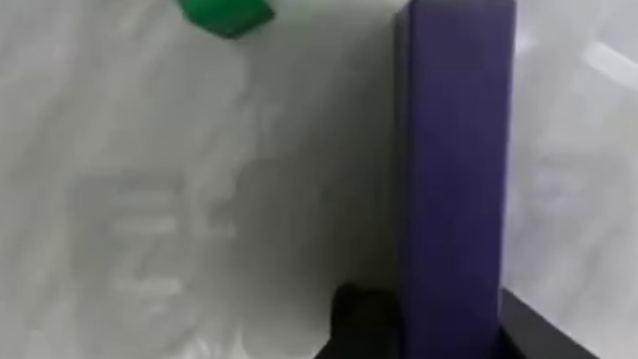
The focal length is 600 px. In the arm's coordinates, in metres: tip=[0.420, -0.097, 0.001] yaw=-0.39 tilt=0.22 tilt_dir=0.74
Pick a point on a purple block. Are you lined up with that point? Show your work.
Purple block: at (458, 222)
Spot straight below the gripper: (426, 325)
Error right in the picture: about -0.002 m
Error up in the picture: about 0.023 m
Picture right, in the arm's axes = (cos(yaw), sin(yaw)) = (cos(-0.39), sin(-0.39)) = (0.925, -0.380)
Picture up, in the arm's axes = (-sin(yaw), cos(yaw)) = (0.380, 0.925)
Move = error right * picture right + error up * picture up = -0.002 * (0.925, -0.380) + 0.023 * (0.380, 0.925) = (0.007, 0.022) m
Target = tip + move = (0.420, -0.097) + (0.007, 0.022) = (0.427, -0.075) m
Distance to move = sqrt(0.007^2 + 0.022^2) = 0.023 m
Lined up (within 0.02 m)? 0.023 >= 0.02, so no
